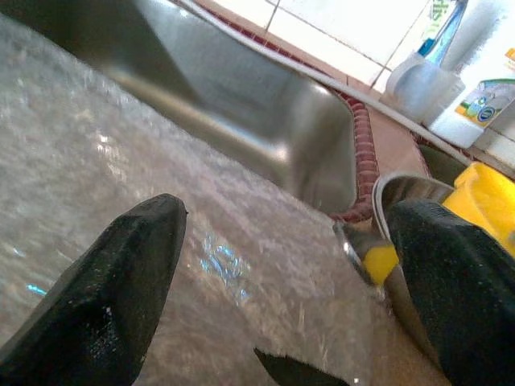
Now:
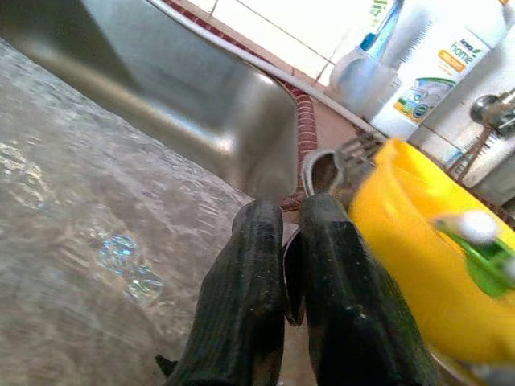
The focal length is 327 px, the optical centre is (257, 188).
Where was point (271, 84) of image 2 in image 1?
[326, 94]
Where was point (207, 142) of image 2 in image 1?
[262, 152]
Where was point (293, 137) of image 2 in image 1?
[350, 148]
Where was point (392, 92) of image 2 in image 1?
[453, 96]
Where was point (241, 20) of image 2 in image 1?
[296, 33]
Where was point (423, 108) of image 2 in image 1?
[489, 112]
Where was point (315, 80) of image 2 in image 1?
[370, 86]
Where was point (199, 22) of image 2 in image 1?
[256, 38]
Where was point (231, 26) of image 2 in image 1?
[285, 40]
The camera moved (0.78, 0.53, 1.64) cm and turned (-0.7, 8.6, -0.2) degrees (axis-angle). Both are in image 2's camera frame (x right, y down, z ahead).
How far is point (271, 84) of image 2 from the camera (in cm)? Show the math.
Same point in image 1: (326, 94)
Lens distortion: small
With the camera's turn undone = (326, 94) rotated by (0.7, -8.6, 0.2) degrees = (276, 92)
Parallax in y = 92 - 84 = 8 px, too small to triangulate
Depth by eye: about 42.0 cm
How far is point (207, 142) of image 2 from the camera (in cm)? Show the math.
Same point in image 1: (262, 152)
Lens distortion: small
With the camera's turn undone = (262, 152) rotated by (0.7, -8.6, 0.2) degrees = (213, 148)
Parallax in x = 213 - 207 = 6 px, too small to triangulate
Depth by eye: about 47.4 cm
